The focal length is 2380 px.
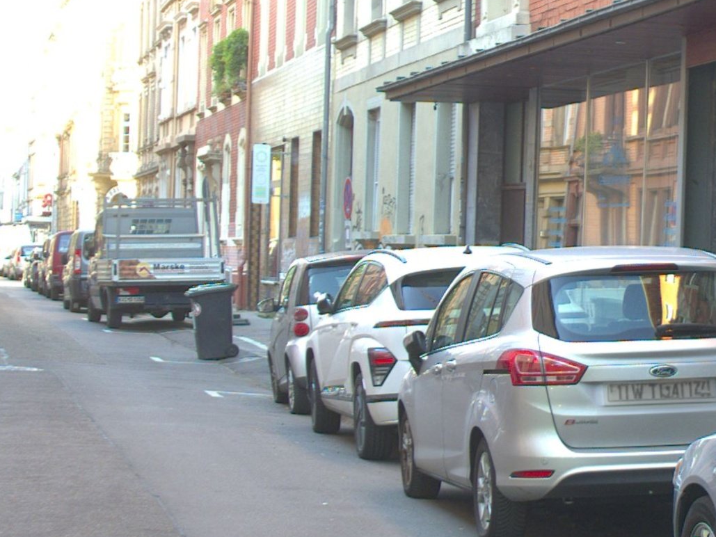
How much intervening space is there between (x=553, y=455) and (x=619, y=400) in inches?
17.5

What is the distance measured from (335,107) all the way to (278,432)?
1014 inches

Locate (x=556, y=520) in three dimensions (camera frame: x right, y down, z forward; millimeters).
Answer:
(1053, 1332, 12649)

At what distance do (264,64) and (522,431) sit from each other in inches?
1768

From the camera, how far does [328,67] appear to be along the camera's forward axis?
46.9 metres

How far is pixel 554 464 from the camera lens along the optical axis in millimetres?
12154

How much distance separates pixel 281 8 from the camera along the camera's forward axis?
54.7 metres

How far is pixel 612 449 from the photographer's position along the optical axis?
1219 cm

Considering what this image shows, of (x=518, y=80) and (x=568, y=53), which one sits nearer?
(x=568, y=53)

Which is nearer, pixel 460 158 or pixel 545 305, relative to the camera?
pixel 545 305

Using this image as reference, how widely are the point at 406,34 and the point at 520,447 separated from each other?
26605mm

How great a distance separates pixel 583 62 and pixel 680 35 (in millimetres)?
3265

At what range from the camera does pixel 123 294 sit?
4660 centimetres

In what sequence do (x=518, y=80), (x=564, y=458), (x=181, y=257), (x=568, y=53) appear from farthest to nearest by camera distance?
(x=181, y=257), (x=518, y=80), (x=568, y=53), (x=564, y=458)

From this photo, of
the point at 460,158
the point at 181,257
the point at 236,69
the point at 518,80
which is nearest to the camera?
the point at 518,80

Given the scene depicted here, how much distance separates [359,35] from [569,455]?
3165cm

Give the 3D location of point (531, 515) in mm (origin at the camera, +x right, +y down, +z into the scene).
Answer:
(908, 1287, 12477)

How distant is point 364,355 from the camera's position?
18585mm

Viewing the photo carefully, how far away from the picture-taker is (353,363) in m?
19.4

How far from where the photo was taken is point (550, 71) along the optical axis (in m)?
25.5

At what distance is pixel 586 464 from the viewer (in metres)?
12.1

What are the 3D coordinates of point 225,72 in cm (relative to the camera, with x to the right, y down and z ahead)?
(-371, -543, 6693)

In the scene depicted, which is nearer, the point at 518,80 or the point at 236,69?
the point at 518,80
